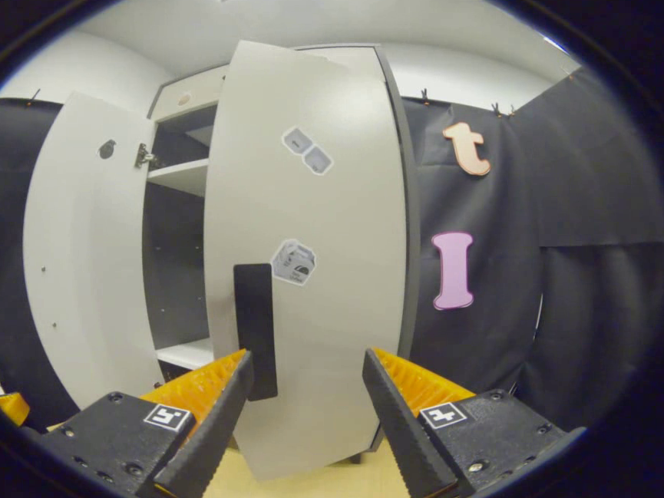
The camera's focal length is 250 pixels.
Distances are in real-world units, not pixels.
Any idea how far the point at (486, 255) is from the point at (372, 258)?
Answer: ~0.734 meters
What's farther from the viewpoint: the point at (454, 291) or the point at (372, 258)?
Answer: the point at (454, 291)
Need to know if the point at (147, 324) is further from the camera than the point at (351, 119).
Answer: yes
Need the closer of the point at (486, 255) and the point at (107, 242) to the camera.
Answer: the point at (107, 242)
Quick one: depth of the point at (140, 277)?
Answer: ~0.373 meters
What distance is there between the point at (351, 119) and the point at (147, 324)?
Answer: ~0.568 meters
In three-dimensional space, how far apart are the point at (140, 277) and the point at (107, 242)?
Answer: ~0.117 meters
